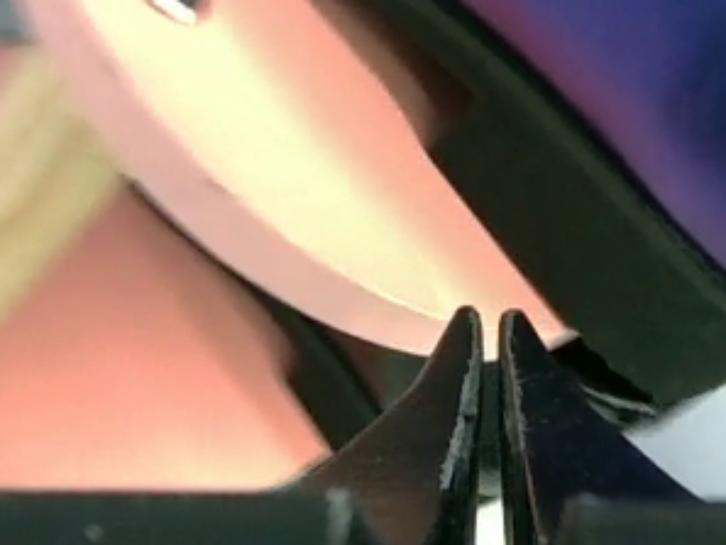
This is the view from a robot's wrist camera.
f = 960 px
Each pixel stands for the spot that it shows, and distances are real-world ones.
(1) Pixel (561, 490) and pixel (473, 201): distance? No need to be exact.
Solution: 120 mm
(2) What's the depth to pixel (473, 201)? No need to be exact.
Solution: 197 mm
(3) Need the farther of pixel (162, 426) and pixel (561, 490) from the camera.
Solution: pixel (162, 426)
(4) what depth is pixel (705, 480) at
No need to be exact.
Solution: 754 mm
